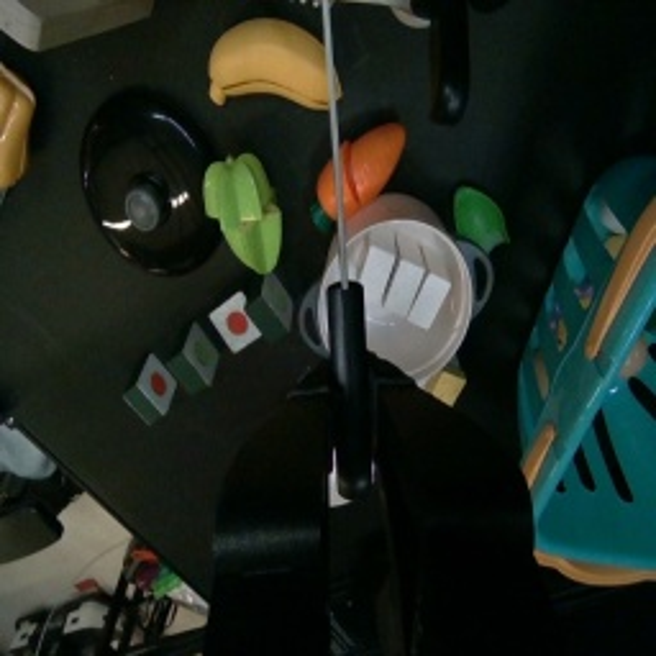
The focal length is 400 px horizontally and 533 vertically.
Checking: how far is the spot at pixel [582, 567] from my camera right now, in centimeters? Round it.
35 cm
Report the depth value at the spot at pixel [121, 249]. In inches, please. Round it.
14 in
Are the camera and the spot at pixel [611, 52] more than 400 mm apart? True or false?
false
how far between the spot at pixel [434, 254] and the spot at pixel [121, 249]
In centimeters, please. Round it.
27 cm
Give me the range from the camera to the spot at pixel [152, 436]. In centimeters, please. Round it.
48 cm
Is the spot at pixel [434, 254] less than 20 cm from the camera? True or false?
false
